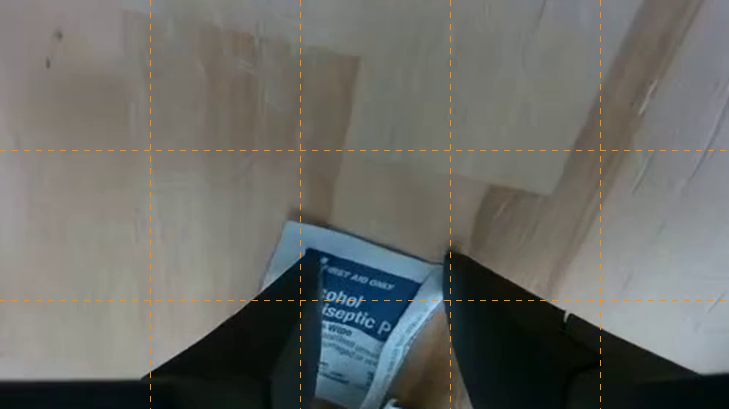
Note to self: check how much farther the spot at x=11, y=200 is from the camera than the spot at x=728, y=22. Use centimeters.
2.5 cm
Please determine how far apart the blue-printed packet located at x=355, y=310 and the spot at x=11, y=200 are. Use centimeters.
8.2 cm
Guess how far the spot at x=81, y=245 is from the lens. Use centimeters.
10.9 cm
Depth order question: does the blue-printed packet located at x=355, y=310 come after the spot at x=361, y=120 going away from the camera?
yes
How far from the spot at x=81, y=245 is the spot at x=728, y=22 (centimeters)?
13.5 cm
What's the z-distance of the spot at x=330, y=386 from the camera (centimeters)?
12.6 cm
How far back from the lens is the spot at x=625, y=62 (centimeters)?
8.2 cm
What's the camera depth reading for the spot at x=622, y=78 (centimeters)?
8.4 cm
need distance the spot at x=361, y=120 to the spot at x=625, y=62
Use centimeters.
4.7 cm
